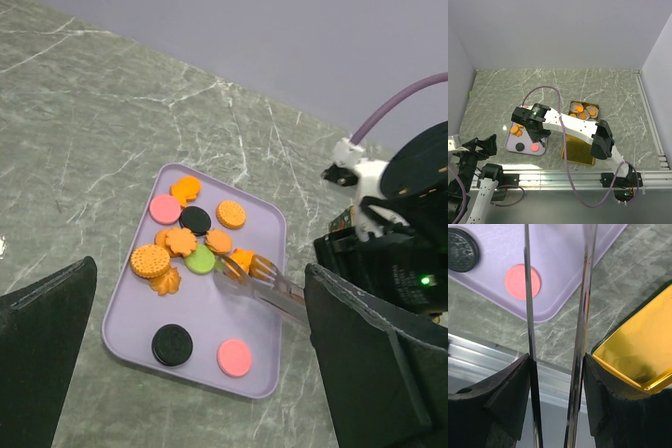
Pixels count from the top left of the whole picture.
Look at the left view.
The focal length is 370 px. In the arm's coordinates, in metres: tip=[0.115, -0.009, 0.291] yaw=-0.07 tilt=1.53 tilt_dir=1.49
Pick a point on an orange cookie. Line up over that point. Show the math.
Orange cookie: at (243, 261)
Going straight down, the gripper lands at: (85, 401)
Gap right in the image: about 0.167 m
Gap up in the image: about 0.194 m
Image right, in the arm's axes = (cos(yaw), sin(yaw)) = (cos(-0.07), sin(-0.07)) = (0.998, -0.070)
Image up, in the arm's axes = (-sin(yaw), cos(yaw)) = (0.070, 0.998)
Move = gap right * image right + gap up * image up = 0.167 * (0.998, -0.070) + 0.194 * (0.070, 0.998) = (0.180, 0.182) m
Target = tip + move = (0.115, -0.009) + (0.180, 0.182) = (0.295, 0.173) m
Length of the move = sqrt(0.180^2 + 0.182^2) = 0.256 m
Lined up already (within 0.02 m)? 0.256 >= 0.02, so no
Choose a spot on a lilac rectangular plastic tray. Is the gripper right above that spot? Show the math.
Lilac rectangular plastic tray: at (129, 318)
Going straight down, the gripper lands at: (85, 401)
Gap right in the image: about 0.028 m
Gap up in the image: about 0.090 m
Image right, in the arm's axes = (cos(yaw), sin(yaw)) = (cos(-0.07), sin(-0.07)) = (0.998, -0.070)
Image up, in the arm's axes = (-sin(yaw), cos(yaw)) = (0.070, 0.998)
Move = gap right * image right + gap up * image up = 0.028 * (0.998, -0.070) + 0.090 * (0.070, 0.998) = (0.034, 0.088) m
Target = tip + move = (0.115, -0.009) + (0.034, 0.088) = (0.149, 0.079) m
Length of the move = sqrt(0.034^2 + 0.088^2) = 0.094 m
Lined up (within 0.02 m)? 0.094 >= 0.02, so no
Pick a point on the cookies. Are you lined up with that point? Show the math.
Cookies: at (182, 243)
Going straight down, the gripper lands at: (85, 401)
Gap right in the image: about 0.076 m
Gap up in the image: about 0.194 m
Image right, in the arm's axes = (cos(yaw), sin(yaw)) = (cos(-0.07), sin(-0.07)) = (0.998, -0.070)
Image up, in the arm's axes = (-sin(yaw), cos(yaw)) = (0.070, 0.998)
Move = gap right * image right + gap up * image up = 0.076 * (0.998, -0.070) + 0.194 * (0.070, 0.998) = (0.089, 0.188) m
Target = tip + move = (0.115, -0.009) + (0.089, 0.188) = (0.204, 0.179) m
Length of the move = sqrt(0.089^2 + 0.188^2) = 0.208 m
Lined up (within 0.02 m)? 0.208 >= 0.02, so no
